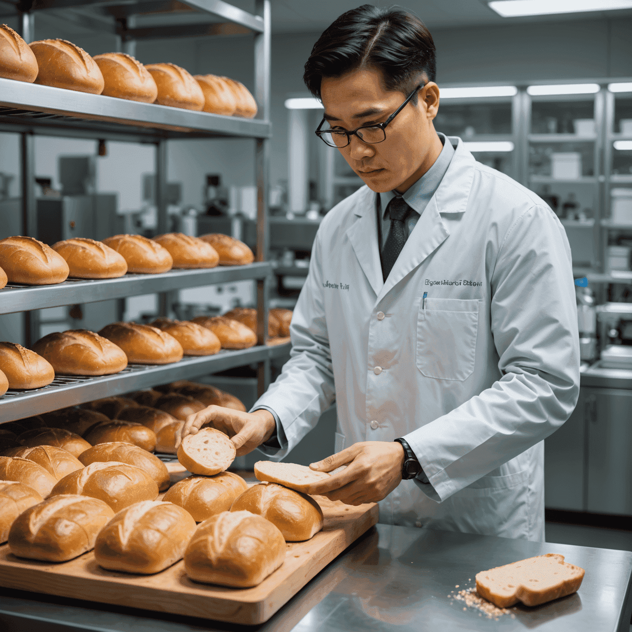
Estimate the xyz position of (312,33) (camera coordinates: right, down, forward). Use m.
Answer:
(-0.04, -3.04, 7.93)

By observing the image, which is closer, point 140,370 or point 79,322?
point 140,370

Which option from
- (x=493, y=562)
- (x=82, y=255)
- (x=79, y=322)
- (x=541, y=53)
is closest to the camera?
(x=493, y=562)

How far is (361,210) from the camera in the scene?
1771 millimetres

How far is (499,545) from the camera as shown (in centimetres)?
136

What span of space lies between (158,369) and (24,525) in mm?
844

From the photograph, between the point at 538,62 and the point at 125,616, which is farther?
the point at 538,62

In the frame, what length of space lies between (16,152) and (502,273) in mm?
6442

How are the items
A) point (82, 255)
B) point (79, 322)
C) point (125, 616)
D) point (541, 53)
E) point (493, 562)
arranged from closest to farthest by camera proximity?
1. point (125, 616)
2. point (493, 562)
3. point (82, 255)
4. point (79, 322)
5. point (541, 53)

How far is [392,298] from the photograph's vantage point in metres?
1.62

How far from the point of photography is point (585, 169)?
6934 mm

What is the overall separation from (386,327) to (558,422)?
41 centimetres

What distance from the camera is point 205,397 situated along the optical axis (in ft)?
7.79

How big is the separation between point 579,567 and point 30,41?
6.71ft

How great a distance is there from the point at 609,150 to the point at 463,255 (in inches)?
198

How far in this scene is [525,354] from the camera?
1405mm

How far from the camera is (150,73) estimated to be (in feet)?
7.17

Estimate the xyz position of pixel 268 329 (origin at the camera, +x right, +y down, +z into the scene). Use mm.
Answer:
(-193, 56, 3016)

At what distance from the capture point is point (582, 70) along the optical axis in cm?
693

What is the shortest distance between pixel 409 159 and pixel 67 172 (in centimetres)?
461

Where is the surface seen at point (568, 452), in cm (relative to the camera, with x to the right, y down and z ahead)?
(134, 73, 391)

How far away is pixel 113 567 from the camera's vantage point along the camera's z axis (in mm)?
1097

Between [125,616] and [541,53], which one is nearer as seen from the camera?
[125,616]
